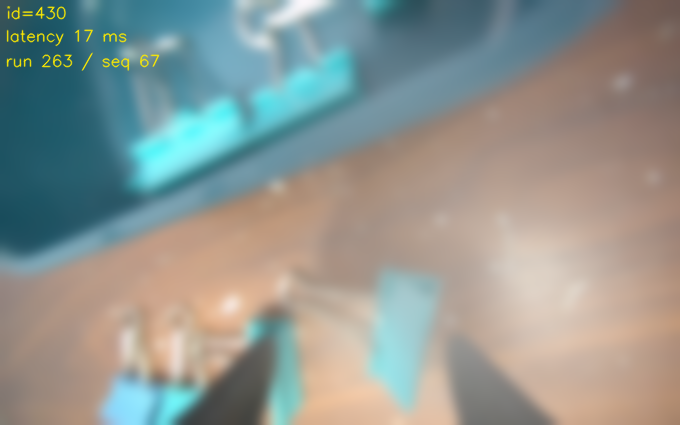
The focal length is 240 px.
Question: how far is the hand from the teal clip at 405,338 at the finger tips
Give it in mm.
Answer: 23

